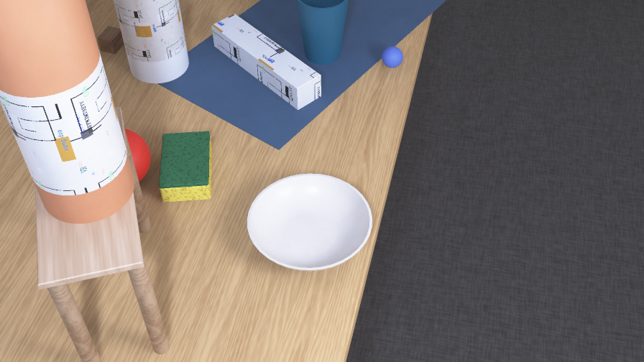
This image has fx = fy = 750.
**Find the distance between the bowl at pixel [309, 222] and the surface at [98, 85].**
Around 15 inches, point to point.

**Where along the depth axis is the box at pixel [267, 61], counting from the camera?**
43 inches from the camera.

**Can you tell how far the surface at [0, 296] is from the camera?**
34 inches, roughly.

**At what distance from the camera does the sponge at pixel [185, 166] appear?**
Close to 38 inches.

**What's the camera's distance to the surface at [186, 75]?**
It's 44 inches away.

**how far away is the surface at [417, 88] from the camera in this shot**
91 inches from the camera.

**How long would a straight line from the surface at [0, 296] to the sponge at pixel [185, 166] be?**
About 10 inches.

